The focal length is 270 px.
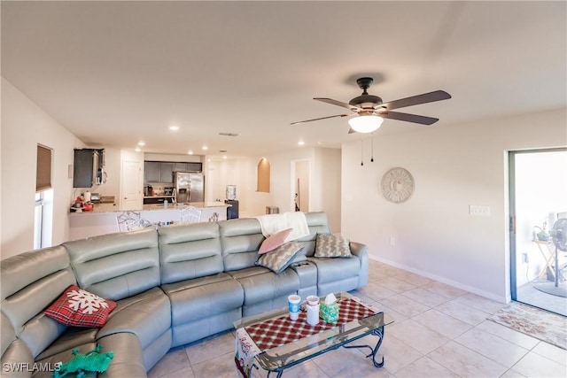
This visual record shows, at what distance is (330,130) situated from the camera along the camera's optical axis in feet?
14.4

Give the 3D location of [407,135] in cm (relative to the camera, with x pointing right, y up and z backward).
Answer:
(210, 90, -451)

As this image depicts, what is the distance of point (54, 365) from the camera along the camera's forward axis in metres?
1.49

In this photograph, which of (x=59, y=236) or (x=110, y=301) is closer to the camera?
(x=110, y=301)

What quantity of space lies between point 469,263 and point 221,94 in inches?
155

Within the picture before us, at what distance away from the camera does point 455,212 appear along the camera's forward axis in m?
3.89

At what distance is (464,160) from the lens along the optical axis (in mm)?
3779

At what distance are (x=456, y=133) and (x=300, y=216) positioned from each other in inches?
101

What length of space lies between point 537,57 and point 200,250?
10.8 feet

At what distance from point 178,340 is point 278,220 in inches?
71.1

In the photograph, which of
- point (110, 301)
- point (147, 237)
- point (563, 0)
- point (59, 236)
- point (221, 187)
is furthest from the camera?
point (221, 187)

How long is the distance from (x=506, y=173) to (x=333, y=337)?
10.4 ft

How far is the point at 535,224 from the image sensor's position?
3.42 meters

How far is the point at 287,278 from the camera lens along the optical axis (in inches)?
116

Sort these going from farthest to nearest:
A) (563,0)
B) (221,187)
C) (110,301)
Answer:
(221,187) > (110,301) > (563,0)

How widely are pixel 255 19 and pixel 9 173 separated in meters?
2.41

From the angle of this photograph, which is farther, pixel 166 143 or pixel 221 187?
pixel 221 187

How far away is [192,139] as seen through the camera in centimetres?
539

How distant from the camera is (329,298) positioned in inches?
87.2

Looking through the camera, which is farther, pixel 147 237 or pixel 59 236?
pixel 59 236

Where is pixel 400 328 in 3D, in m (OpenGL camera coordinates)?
(1.21, -1.45, -2.76)

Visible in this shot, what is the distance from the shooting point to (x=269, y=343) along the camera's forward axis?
74.3 inches

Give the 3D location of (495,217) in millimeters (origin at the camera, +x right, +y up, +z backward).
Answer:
(2780, -371, -3484)
